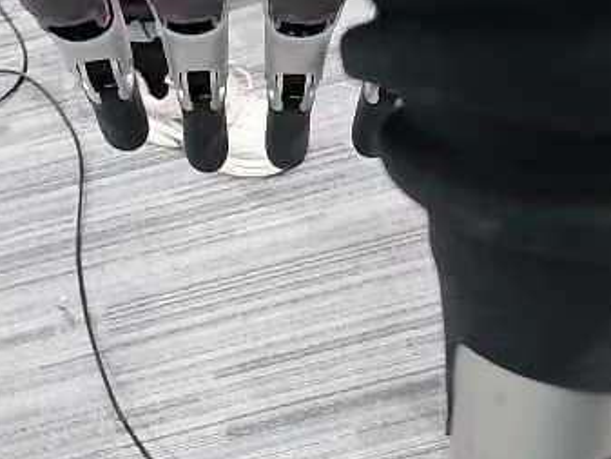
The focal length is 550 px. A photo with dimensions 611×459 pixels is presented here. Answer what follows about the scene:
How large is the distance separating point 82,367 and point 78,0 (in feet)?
1.955

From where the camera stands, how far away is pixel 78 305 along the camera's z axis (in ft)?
2.192

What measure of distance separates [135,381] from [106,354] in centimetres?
5.4

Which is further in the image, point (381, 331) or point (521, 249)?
point (381, 331)

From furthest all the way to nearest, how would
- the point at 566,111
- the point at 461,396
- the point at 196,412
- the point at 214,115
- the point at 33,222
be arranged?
the point at 33,222, the point at 196,412, the point at 214,115, the point at 461,396, the point at 566,111

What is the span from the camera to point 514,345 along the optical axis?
7.2cm

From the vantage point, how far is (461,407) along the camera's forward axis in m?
0.084

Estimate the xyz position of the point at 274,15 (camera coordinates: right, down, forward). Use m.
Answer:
(-0.008, -0.052, 0.142)

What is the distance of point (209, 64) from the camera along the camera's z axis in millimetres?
158

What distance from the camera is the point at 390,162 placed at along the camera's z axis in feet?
0.250

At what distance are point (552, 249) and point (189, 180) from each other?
0.738 metres

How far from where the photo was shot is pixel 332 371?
1.969 feet

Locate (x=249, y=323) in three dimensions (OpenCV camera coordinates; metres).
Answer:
(-0.066, 0.111, 0.638)

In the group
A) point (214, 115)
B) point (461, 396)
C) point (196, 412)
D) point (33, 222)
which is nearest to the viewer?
point (461, 396)

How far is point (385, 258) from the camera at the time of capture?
68.0cm

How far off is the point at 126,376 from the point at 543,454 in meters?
0.600

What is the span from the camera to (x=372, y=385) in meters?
0.589

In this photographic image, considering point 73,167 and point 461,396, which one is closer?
point 461,396

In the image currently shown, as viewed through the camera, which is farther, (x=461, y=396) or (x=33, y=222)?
(x=33, y=222)

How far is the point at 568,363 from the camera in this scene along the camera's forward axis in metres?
0.069

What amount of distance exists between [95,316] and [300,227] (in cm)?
28.1

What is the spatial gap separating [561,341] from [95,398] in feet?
2.030

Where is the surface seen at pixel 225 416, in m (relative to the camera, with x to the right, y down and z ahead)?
(-0.086, 0.203, 0.576)
